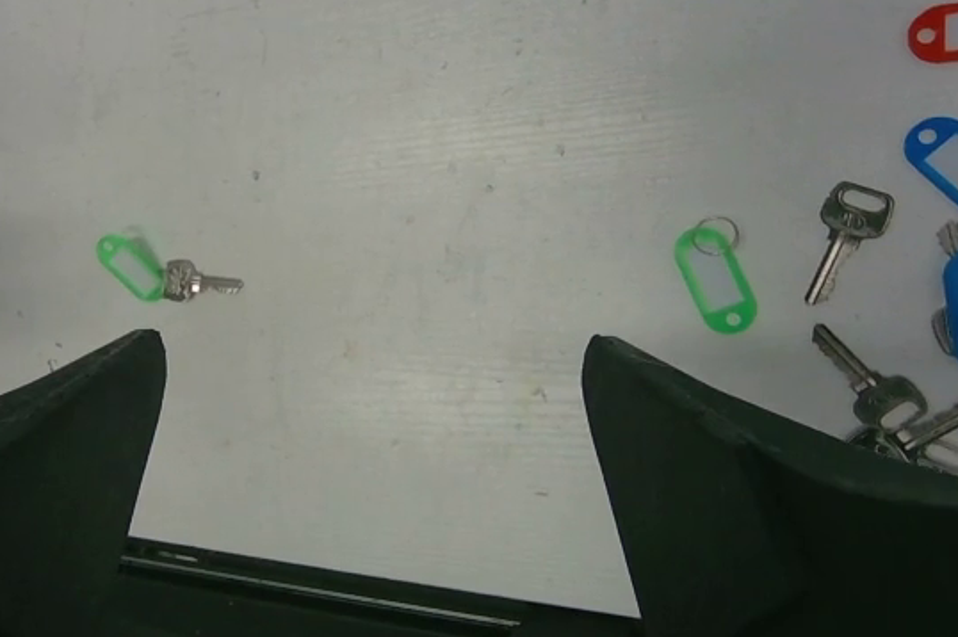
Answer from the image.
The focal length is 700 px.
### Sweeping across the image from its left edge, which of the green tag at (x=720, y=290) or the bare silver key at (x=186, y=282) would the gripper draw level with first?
the bare silver key

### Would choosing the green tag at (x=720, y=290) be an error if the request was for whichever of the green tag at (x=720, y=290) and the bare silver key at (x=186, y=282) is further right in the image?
no

